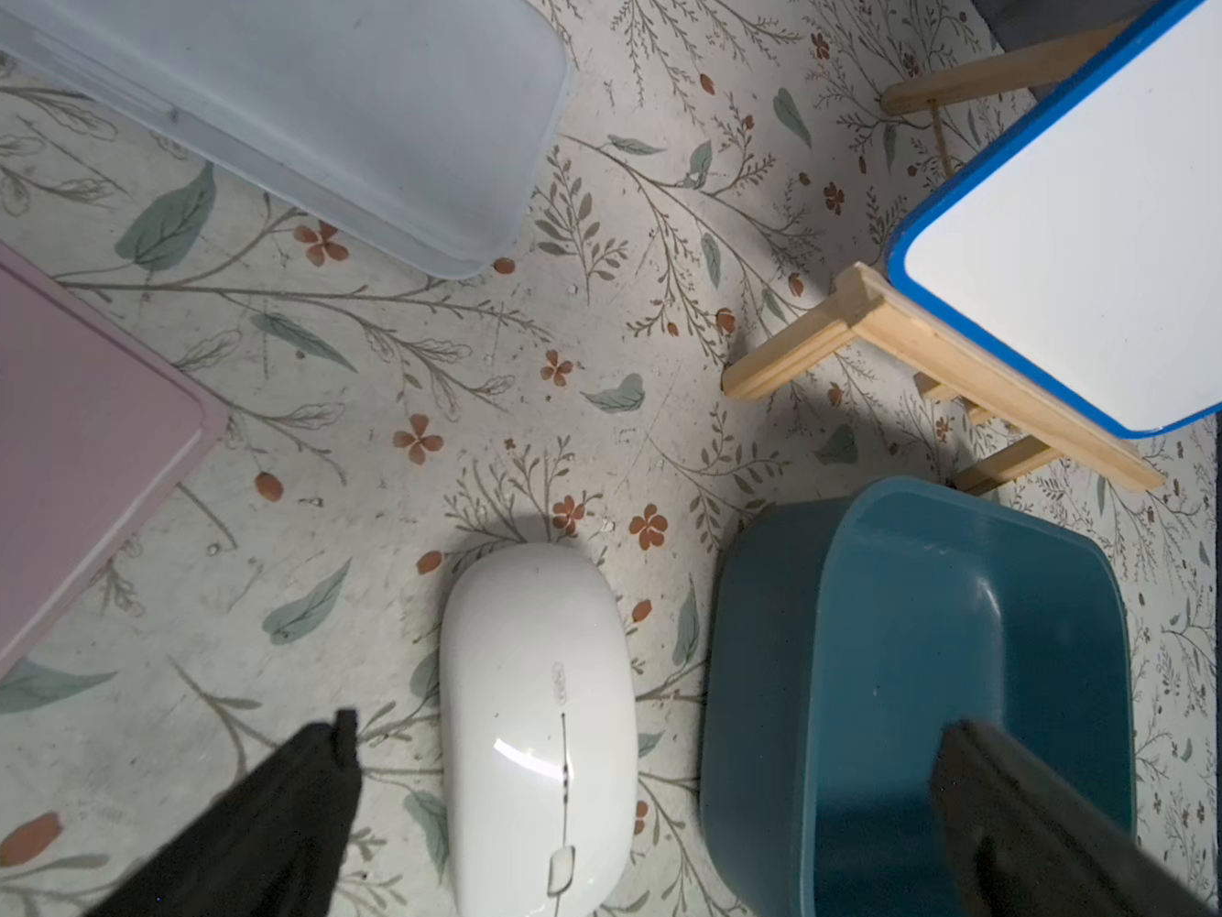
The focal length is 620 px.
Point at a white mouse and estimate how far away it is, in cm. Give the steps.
Pixel: (538, 671)
Opposite edges: (444, 750), (636, 740)
Span in pixels = sqrt((636 - 444)^2 + (750 - 740)^2) = 192 px
Actual span: about 5.7 cm
Distance = focal length * actual span / span in pixels = 620 * 5.7 / 192 = 18.4 cm
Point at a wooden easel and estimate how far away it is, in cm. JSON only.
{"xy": [867, 313], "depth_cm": 19.6}
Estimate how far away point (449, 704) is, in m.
0.175
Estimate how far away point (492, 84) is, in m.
0.191
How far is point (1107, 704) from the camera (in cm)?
31.7
